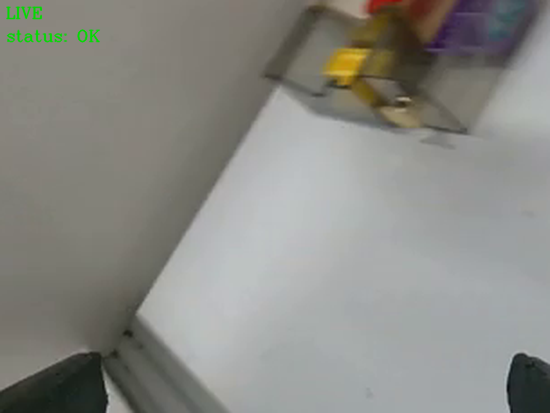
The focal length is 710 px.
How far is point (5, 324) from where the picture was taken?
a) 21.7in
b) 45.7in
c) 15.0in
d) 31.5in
d) 31.5in
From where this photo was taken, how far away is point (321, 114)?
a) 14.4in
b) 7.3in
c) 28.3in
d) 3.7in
c) 28.3in
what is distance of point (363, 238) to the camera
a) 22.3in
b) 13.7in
a) 22.3in
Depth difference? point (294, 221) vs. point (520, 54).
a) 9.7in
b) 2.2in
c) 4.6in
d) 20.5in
c) 4.6in
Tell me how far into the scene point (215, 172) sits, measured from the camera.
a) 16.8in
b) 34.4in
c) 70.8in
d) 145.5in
b) 34.4in
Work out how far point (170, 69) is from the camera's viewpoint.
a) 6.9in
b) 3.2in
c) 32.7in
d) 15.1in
c) 32.7in
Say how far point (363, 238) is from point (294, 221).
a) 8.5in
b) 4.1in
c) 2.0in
b) 4.1in
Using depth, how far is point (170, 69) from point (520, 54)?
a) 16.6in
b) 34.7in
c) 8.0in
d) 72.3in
a) 16.6in
